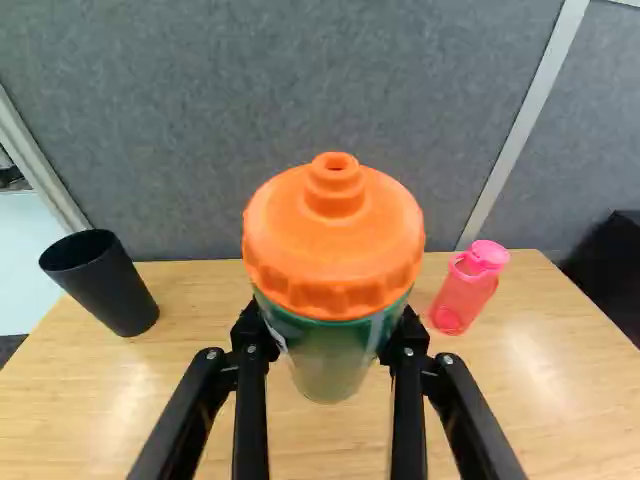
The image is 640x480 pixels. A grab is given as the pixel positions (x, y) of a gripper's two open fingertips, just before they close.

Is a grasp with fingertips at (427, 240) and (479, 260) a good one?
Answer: No

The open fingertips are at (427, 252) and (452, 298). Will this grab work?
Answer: No

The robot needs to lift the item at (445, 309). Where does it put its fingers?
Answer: [[454, 250], [504, 289]]

